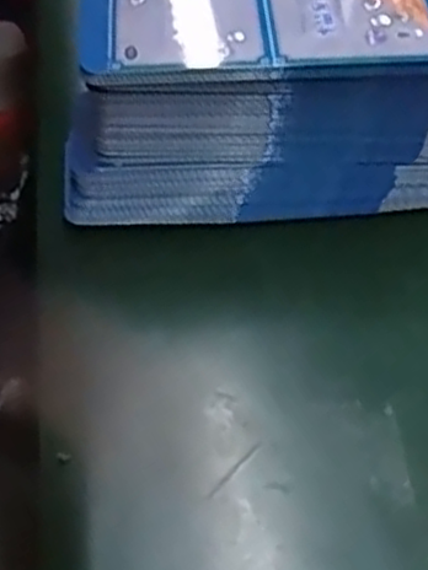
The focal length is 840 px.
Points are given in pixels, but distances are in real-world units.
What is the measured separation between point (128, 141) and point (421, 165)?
16.6cm

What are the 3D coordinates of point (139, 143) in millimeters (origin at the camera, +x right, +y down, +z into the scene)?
(-40, -77, 460)

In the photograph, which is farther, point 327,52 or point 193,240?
point 193,240

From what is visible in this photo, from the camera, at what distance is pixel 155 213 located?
0.493 metres

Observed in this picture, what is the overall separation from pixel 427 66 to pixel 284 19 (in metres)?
0.077

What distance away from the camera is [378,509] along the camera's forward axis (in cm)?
40.2

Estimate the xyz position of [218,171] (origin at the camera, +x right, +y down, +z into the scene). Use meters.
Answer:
(0.003, -0.065, 0.476)

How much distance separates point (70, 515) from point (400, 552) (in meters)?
0.153

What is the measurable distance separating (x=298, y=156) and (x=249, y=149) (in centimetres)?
2.8

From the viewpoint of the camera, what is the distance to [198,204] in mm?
492

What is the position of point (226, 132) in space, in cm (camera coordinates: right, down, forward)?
(0.7, -8.3, 45.5)

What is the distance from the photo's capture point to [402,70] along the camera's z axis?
418 mm

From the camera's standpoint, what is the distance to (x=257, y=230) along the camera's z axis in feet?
1.642

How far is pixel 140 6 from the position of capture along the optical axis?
43.8cm

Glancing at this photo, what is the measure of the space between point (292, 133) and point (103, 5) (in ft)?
0.388

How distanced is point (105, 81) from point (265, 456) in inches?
7.87

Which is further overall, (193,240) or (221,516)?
(193,240)

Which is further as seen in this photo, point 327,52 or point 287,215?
point 287,215

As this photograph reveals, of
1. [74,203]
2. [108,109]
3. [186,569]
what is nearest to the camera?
[186,569]

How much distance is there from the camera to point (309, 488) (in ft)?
1.345

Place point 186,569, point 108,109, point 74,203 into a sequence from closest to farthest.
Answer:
point 186,569 → point 108,109 → point 74,203

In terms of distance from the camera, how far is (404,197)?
490 mm

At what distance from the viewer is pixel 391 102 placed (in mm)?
438
